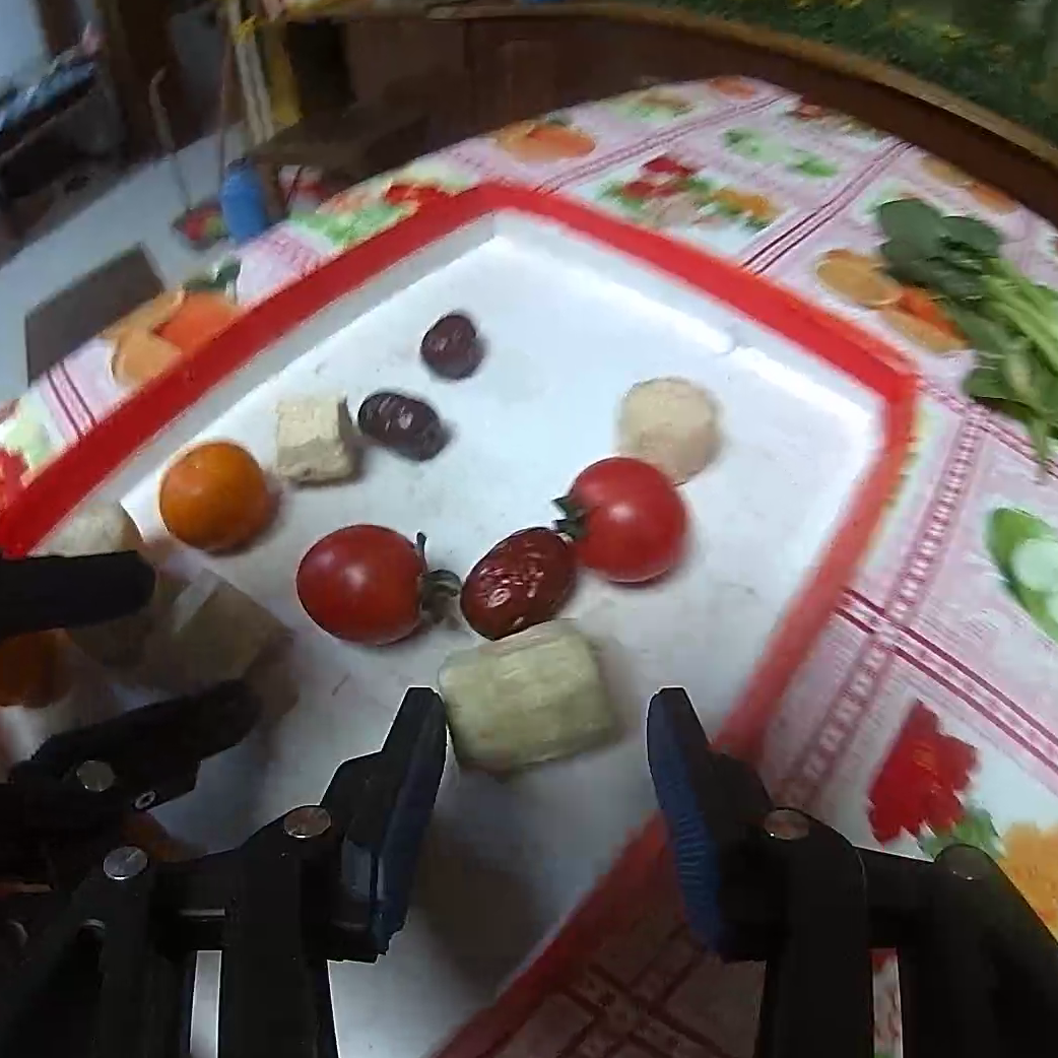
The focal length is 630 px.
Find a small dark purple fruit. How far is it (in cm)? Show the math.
Location: (404, 423)
Edges: (363, 403), (445, 444)
Size in the image = √((445 − 363)² + (444 − 403)²) = 92 px
Real size ≈ 2.8 cm
Distance = focal length × real size / size in the image = 630 × 2.8 / 92 = 19.2 cm
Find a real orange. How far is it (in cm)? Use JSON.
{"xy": [218, 502], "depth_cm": 15.7}
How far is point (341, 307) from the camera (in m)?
0.226
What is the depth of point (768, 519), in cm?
17.7
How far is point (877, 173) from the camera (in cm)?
33.8
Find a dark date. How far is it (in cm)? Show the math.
Location: (523, 579)
Edges: (461, 605), (575, 558)
Size in the image = √((575 − 461)² + (605 − 558)²) = 123 px
Real size ≈ 3.0 cm
Distance = focal length × real size / size in the image = 630 × 3.0 / 123 = 15.4 cm
